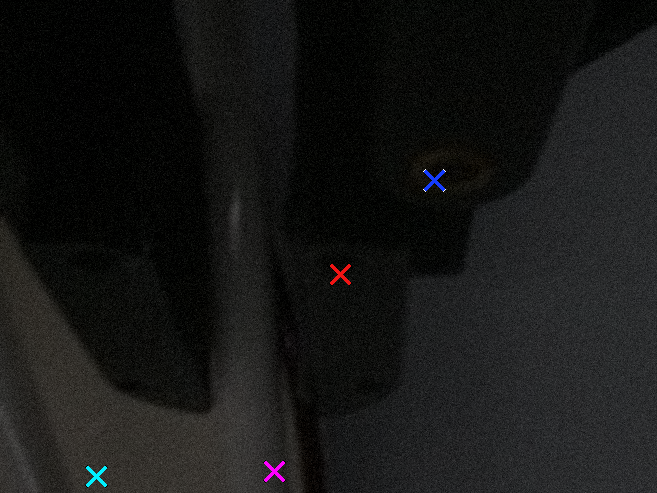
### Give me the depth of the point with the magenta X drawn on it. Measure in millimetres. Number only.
97

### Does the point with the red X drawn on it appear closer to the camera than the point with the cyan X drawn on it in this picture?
yes

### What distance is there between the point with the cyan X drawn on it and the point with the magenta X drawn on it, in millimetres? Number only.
64

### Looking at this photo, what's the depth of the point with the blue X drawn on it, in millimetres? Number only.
73

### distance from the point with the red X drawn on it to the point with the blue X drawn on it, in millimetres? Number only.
12

